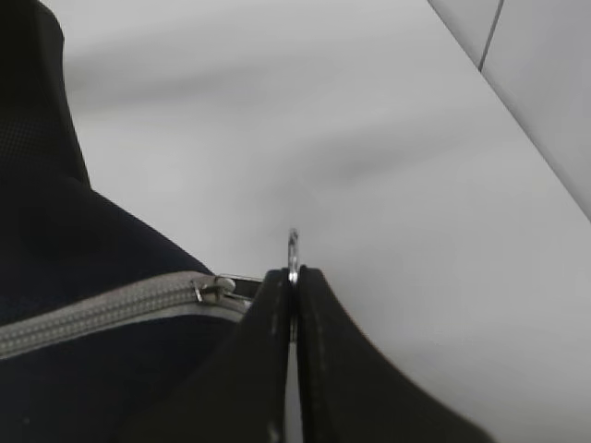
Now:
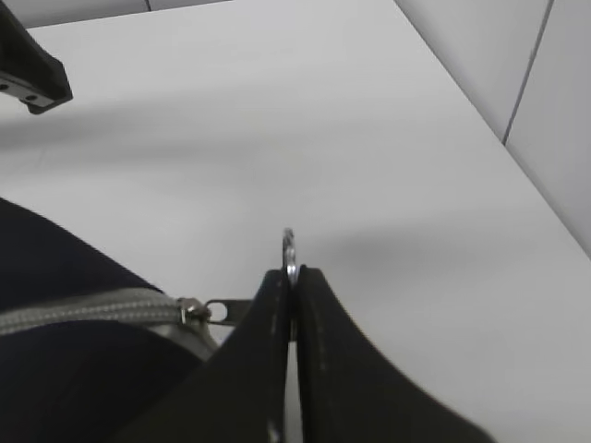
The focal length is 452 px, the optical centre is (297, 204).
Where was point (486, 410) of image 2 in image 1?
[476, 331]
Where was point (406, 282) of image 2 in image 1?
[402, 223]
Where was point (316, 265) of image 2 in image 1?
[317, 213]
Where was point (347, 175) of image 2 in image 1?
[339, 120]
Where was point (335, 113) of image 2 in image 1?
[321, 53]
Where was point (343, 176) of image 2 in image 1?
[335, 121]
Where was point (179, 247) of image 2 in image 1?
[185, 205]
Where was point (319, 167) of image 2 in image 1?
[311, 113]
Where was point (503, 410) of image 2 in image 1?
[491, 330]
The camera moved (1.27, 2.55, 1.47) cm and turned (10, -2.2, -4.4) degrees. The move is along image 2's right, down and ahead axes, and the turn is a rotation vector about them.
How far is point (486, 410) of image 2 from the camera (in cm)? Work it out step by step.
In image 1: (476, 331)
Lens distortion: small
Corrected for the turn = (476, 331) rotated by (-10, 2.2, 4.4) degrees = (496, 440)
Disparity in y = 440 − 410 = 30 px
Pixels from centre = 440 − 204 = 236 px
Depth = (focal length × move down − pixels from centre × move ahead) / disparity = (452 × 2.55 − 236 × 1.47) / 30 = (1152.6 − 346.92) / 30 = 805.68 / 30 = 26.9 cm
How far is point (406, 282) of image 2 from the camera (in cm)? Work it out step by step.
In image 1: (402, 223)
Lens distortion: small
Corrected for the turn = (402, 223) rotated by (-10, 2.2, 4.4) degrees = (418, 313)
Disparity in y = 313 − 282 = 31 px
Pixels from centre = 313 − 204 = 109 px
Depth = (focal length × move down − pixels from centre × move ahead) / disparity = (452 × 2.55 − 109 × 1.47) / 31 = (1152.6 − 160.23) / 31 = 992.37 / 31 = 32.0 cm
